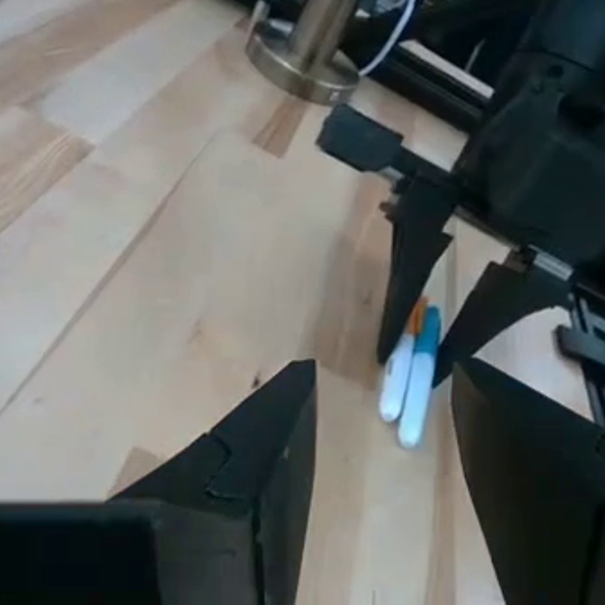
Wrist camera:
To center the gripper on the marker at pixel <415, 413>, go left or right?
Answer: Right
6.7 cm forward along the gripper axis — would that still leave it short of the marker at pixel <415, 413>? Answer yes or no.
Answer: Yes
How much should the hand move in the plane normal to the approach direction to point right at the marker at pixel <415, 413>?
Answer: Right 2.5 cm and down 9.1 cm
